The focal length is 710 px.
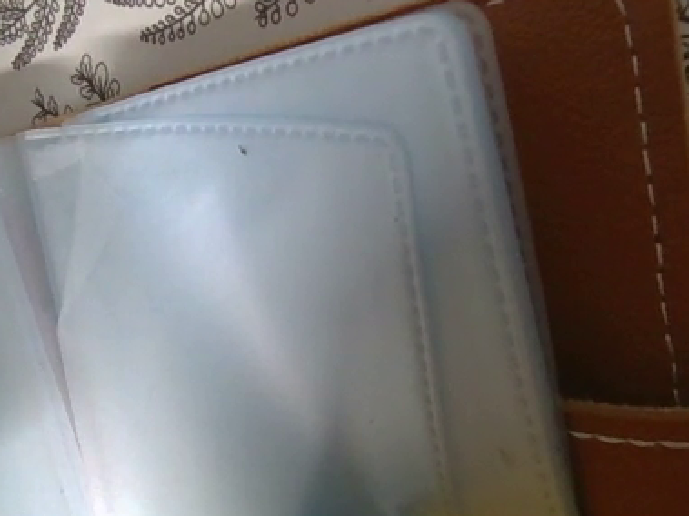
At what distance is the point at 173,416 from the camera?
9.9cm

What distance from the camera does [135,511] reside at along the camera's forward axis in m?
0.107

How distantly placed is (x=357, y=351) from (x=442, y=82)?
3.1 centimetres

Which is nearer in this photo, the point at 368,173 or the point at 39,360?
the point at 368,173

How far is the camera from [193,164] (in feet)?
0.284

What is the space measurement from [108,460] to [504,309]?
0.068 meters

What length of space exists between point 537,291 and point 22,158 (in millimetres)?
76

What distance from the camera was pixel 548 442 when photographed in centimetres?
7.3

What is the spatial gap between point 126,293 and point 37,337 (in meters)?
0.021

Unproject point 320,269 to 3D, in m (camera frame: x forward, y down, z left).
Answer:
(0.082, 0.001, 0.003)

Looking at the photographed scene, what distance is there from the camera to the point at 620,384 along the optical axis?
0.072 m

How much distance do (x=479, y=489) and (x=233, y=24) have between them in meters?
0.063

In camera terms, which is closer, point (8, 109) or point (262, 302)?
point (262, 302)

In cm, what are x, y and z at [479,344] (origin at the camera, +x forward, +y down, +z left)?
(7.4, 0.9, -1.4)

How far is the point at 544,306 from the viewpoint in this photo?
2.91 inches

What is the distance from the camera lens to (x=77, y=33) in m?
0.100

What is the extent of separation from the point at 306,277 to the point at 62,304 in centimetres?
4.3

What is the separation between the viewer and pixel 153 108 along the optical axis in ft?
0.296

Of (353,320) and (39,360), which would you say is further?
(39,360)

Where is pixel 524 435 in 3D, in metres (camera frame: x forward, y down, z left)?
(0.074, 0.019, -0.019)

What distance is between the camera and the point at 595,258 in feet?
0.232
